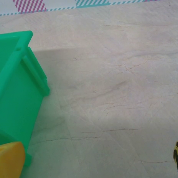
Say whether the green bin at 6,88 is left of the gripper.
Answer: Yes.
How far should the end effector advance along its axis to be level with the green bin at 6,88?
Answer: 5 cm along the approach axis.
